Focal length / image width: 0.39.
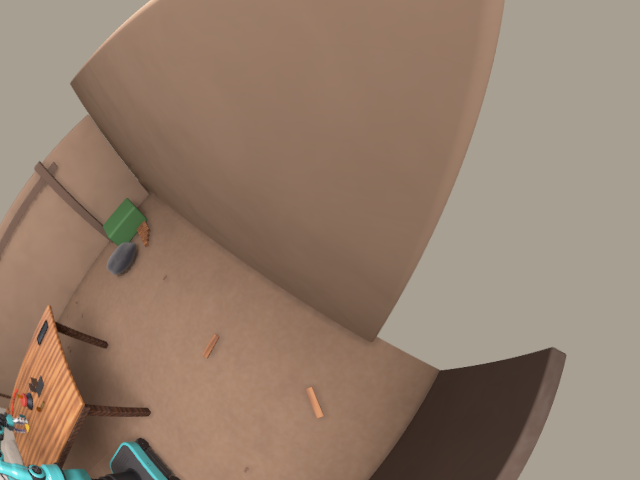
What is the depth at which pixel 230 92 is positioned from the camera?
387mm

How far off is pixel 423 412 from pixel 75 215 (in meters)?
3.668

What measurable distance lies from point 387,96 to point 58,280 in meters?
3.650

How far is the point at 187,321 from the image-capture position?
1.770m

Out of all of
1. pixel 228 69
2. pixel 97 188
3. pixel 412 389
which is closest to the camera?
pixel 228 69

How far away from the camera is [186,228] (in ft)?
7.478

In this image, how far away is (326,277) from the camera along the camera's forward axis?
928mm

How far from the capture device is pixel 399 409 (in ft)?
4.245

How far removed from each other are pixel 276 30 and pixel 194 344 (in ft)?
6.615

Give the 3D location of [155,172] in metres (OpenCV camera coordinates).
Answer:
(-1.171, -0.480, 1.469)

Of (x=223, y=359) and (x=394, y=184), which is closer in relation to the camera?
(x=394, y=184)

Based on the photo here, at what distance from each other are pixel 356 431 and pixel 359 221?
147.5 centimetres

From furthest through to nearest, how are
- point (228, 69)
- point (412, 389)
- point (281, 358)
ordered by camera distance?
point (281, 358) > point (412, 389) > point (228, 69)

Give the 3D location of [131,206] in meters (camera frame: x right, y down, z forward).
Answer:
(-2.088, -0.371, 2.206)

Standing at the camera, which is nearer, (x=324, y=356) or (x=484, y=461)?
(x=484, y=461)

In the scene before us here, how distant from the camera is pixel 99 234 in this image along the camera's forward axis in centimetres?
221.1

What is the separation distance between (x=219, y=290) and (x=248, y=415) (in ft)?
3.281

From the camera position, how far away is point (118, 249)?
205.0 centimetres

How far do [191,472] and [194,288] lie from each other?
1.558 meters

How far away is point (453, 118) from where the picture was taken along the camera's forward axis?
0.217 metres

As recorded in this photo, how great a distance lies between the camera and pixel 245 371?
5.041 ft

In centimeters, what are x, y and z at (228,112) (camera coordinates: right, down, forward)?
(-18.7, -26.1, 44.3)
